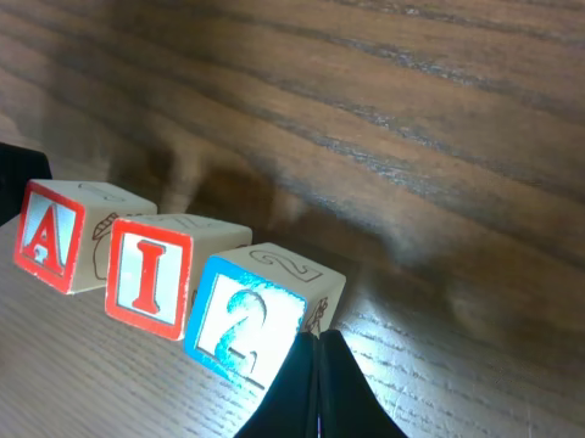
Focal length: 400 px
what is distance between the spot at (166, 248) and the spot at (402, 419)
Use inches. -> 3.2 in
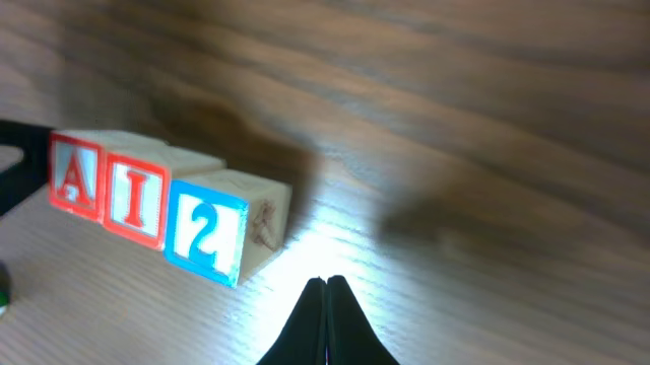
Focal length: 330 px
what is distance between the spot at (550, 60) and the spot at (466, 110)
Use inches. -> 1.0 in
